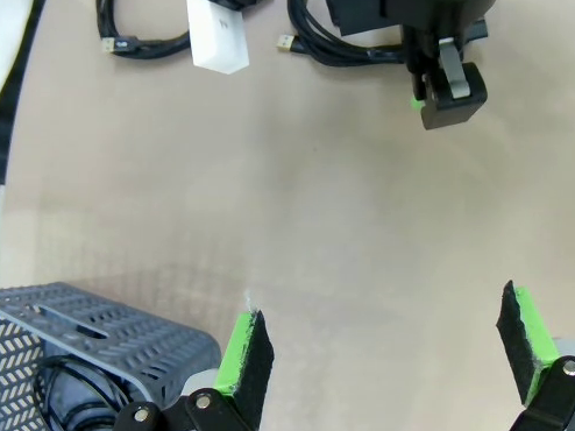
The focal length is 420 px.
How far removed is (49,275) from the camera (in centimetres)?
38.9

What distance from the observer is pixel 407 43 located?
208 mm

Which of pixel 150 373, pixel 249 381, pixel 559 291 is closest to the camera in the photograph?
pixel 249 381

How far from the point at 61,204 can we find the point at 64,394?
0.202m

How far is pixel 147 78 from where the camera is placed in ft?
1.170

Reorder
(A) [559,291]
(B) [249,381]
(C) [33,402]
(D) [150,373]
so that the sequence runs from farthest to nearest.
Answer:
(C) [33,402], (A) [559,291], (D) [150,373], (B) [249,381]

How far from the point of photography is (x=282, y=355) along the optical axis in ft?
1.086

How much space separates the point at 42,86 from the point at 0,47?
71mm

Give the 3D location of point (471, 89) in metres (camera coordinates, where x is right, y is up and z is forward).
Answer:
(0.088, 0.061, 0.183)

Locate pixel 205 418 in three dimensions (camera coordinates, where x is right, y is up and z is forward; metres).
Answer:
(-0.019, -0.046, 0.087)

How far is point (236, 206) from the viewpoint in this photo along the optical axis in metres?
0.338

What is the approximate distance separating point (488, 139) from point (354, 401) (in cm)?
23.3

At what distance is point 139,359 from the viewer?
25.5 centimetres

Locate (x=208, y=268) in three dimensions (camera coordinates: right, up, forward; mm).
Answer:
(-65, -44, 344)

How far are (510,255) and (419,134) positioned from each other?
11.6 centimetres

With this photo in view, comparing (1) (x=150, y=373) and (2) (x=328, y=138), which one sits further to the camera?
(2) (x=328, y=138)

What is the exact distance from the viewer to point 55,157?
0.384m

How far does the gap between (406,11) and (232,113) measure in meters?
0.199

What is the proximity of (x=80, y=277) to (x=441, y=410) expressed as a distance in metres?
0.349

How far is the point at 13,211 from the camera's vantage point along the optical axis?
0.401 metres

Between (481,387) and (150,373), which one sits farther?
(481,387)

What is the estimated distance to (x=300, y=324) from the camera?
0.327 meters
